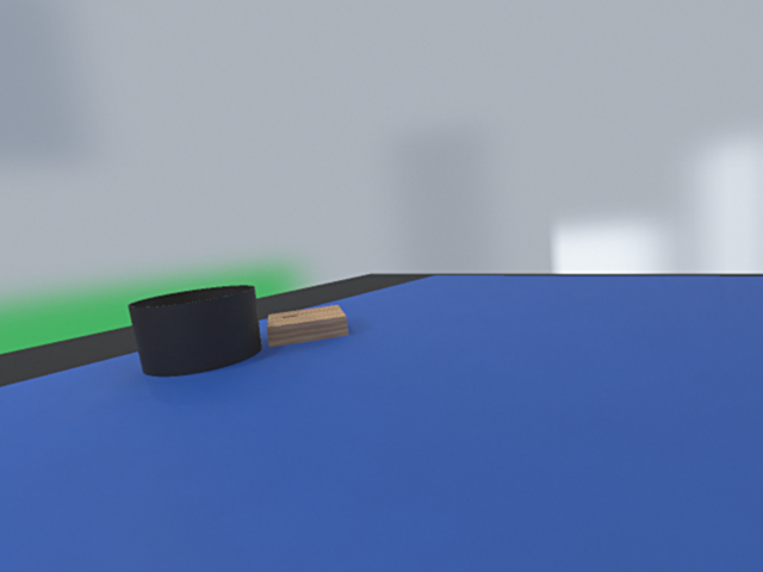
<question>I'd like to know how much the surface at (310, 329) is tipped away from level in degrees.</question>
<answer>90 degrees</answer>
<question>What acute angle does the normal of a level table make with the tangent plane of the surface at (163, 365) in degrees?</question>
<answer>2 degrees</answer>
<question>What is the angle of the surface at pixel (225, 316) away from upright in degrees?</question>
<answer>2 degrees</answer>
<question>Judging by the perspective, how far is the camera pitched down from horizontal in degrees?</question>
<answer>8 degrees</answer>
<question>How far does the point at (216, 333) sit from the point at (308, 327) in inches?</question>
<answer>4 inches</answer>
